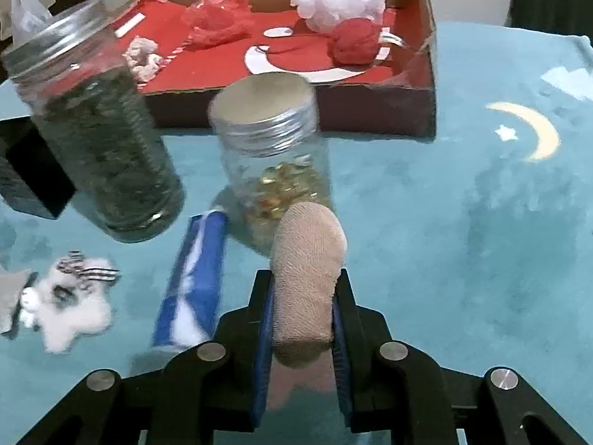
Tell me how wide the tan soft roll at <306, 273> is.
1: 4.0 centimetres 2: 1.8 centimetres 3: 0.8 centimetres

2

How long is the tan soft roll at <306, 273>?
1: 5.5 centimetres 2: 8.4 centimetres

1

